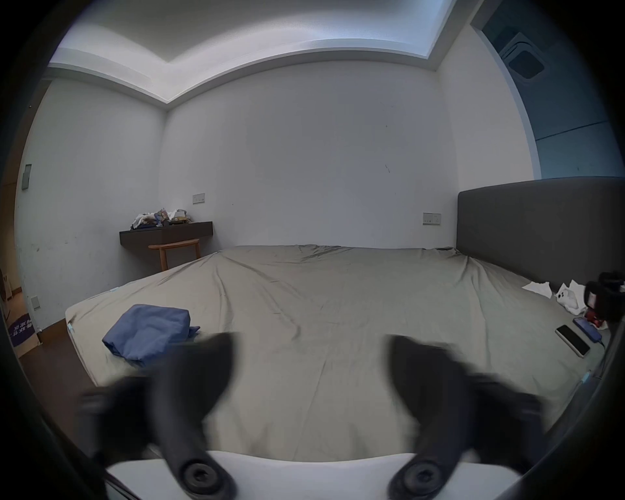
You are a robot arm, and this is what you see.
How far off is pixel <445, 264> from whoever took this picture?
0.89 m
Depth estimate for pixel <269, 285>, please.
0.67 m
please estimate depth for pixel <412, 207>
1.35 m
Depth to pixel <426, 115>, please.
1.16 m
